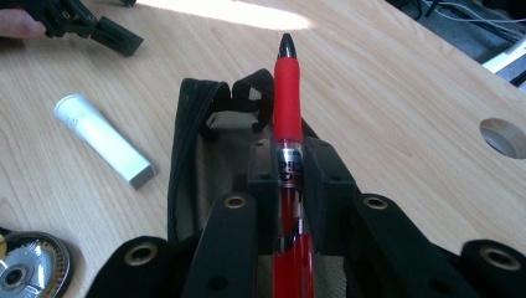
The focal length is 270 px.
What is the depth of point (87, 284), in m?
0.163
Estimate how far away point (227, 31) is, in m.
0.309
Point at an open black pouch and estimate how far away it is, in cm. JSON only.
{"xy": [205, 162], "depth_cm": 21.4}
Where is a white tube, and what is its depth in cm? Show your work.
Position in the image: (102, 140)
Opposite edges: (62, 98), (146, 182)
Size in pixels = √((146 − 62)² + (182 − 98)²) = 119 px
Real size ≈ 9.2 cm
Depth = focal length × real size ÷ size in pixels = 270 × 9.2 ÷ 119 = 20.9 cm
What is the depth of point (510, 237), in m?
0.207
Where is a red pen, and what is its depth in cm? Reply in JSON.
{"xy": [287, 112], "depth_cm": 12.7}
